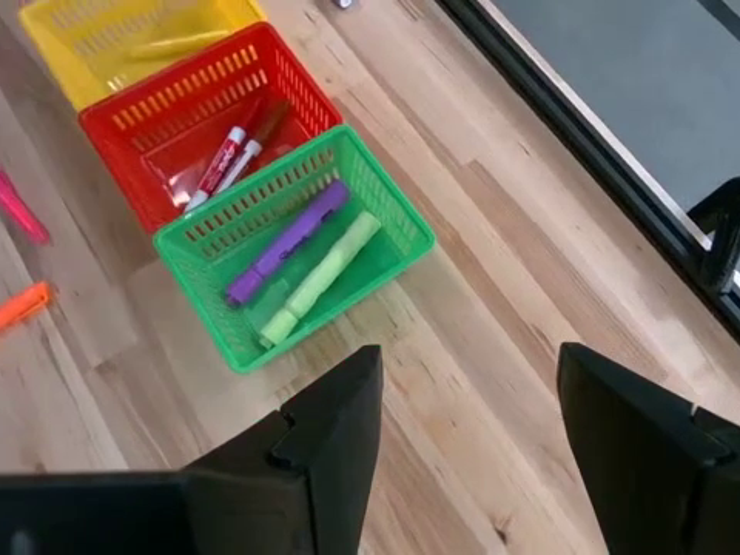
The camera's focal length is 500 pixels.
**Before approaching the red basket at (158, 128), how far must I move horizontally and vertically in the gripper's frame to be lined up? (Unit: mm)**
left by 221 mm, up by 28 mm

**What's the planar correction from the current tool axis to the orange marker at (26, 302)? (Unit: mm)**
left by 298 mm, down by 86 mm

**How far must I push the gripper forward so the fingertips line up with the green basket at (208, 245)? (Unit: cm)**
~24.4 cm

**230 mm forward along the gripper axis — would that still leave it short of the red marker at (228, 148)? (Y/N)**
Y

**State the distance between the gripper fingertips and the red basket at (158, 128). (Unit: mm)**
~377 mm

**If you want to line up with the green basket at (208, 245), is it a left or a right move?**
left

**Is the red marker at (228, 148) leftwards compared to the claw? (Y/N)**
Y

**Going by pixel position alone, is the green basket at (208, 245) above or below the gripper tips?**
above

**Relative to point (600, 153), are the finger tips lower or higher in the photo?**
lower

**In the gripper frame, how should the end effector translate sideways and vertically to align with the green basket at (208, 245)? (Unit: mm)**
left by 167 mm, down by 48 mm

